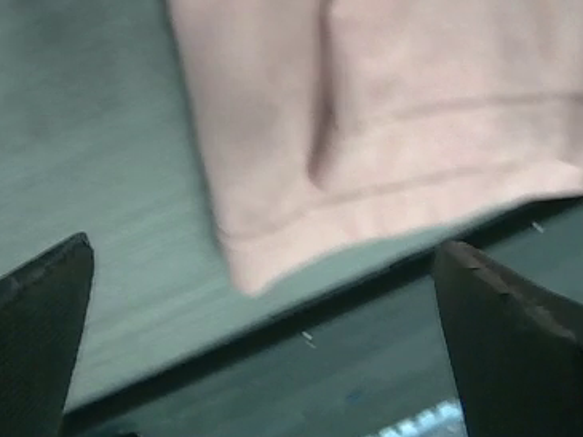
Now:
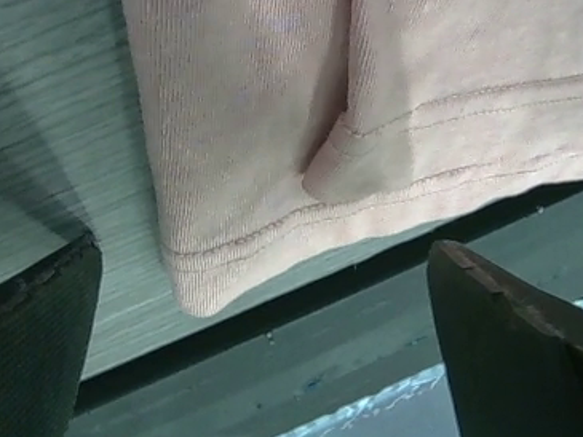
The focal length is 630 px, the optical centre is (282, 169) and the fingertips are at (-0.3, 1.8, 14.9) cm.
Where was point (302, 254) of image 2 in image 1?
[322, 244]
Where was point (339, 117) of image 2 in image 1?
[331, 126]
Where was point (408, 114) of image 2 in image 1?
[385, 124]
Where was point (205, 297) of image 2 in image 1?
[251, 277]
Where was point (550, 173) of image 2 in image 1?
[525, 182]
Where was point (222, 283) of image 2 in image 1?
[263, 264]
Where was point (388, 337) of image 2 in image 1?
[420, 351]
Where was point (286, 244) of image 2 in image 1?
[308, 234]
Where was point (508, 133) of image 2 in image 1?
[475, 143]
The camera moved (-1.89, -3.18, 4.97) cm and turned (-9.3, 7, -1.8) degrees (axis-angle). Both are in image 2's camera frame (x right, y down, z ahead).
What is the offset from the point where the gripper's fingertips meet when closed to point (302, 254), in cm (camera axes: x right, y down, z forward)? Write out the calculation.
Match in image 1: (322, 244)
Lens distortion: small
With the camera's turn undone = (322, 244) rotated by (9.3, -7, 1.8) degrees = (244, 141)
Disparity in y = 141 − 254 = -113 px
Pixels from centre = 141 − 169 = -28 px
Depth = (focal length × move down − pixels from centre × move ahead) / disparity = (630 × (-3.18) − (-28) × 4.97) / (-113) = (-2003.4 − (-139.16)) / (-113) = -1864.24 / (-113) = 16.5 cm
Right of the camera = (x − centre x) × depth / focal length = (302 − 282) × 16.5 / 630 = 0.5 cm
Down from the camera = (y − centre y) × depth / focal length = (254 − 169) × 16.5 / 630 = 2.2 cm
From the fingertips = (right, down, depth) − fingertips = (0.5, 2.2, 16.5) − (-0.3, 1.8, 14.9) = (0.8, 0.4, 1.6) cm
Is that point where the fingertips would close? maybe
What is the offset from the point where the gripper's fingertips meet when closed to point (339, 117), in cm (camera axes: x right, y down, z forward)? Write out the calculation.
Match in image 1: (331, 126)
Lens distortion: small
With the camera's turn undone = (331, 126) rotated by (9.3, -7, 1.8) degrees = (257, 22)
Disparity in y = 22 − 117 = -95 px
Pixels from centre = 22 − 169 = -147 px
Depth = (focal length × move down − pixels from centre × move ahead) / disparity = (630 × (-3.18) − (-147) × 4.97) / (-95) = (-2003.4 − (-730.59)) / (-95) = -1272.81 / (-95) = 13.4 cm
Right of the camera = (x − centre x) × depth / focal length = (339 − 282) × 13.4 / 630 = 1.2 cm
Down from the camera = (y − centre y) × depth / focal length = (117 − 169) × 13.4 / 630 = -1.1 cm
From the fingertips = (right, down, depth) − fingertips = (1.2, -1.1, 13.4) − (-0.3, 1.8, 14.9) = (1.5, -2.9, -1.5) cm
Is that point where the fingertips would close? no
